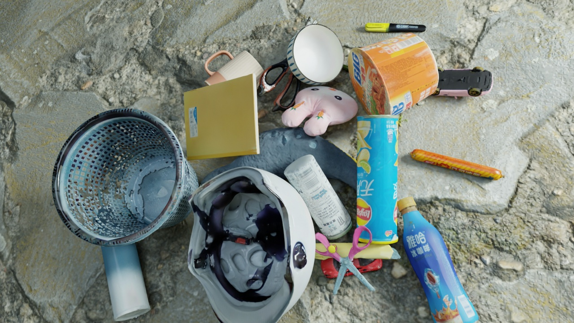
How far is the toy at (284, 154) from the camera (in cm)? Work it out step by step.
Edge pixels: (202, 179), (356, 185)
Actual span across the line of sight: about 29.2 cm
Span in the image = sqrt((356 - 202)^2 + (185 - 179)^2) = 154 px
Focal length: about 410 px
Distance from the camera = focal length * actual span / span in the image = 410 * 29.2 / 154 = 77.7 cm
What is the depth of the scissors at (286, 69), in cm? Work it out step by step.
Edge pixels: (310, 16), (282, 110)
Actual span across the line of sight: about 20.4 cm
Span in the image = sqrt((310 - 282)^2 + (110 - 16)^2) = 98 px
Distance from the camera = focal length * actual span / span in the image = 410 * 20.4 / 98 = 85.3 cm
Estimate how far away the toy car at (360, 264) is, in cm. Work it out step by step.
Edge pixels: (321, 269), (382, 262)
Actual span across the line of sight: about 10.7 cm
Span in the image = sqrt((382 - 321)^2 + (269 - 262)^2) = 61 px
Distance from the camera = focal length * actual span / span in the image = 410 * 10.7 / 61 = 71.9 cm
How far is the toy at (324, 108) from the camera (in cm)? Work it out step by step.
Edge pixels: (282, 113), (356, 113)
Actual span across the line of sight: about 14.0 cm
Span in the image = 356 - 282 = 74 px
Distance from the camera = focal length * actual span / span in the image = 410 * 14.0 / 74 = 77.6 cm
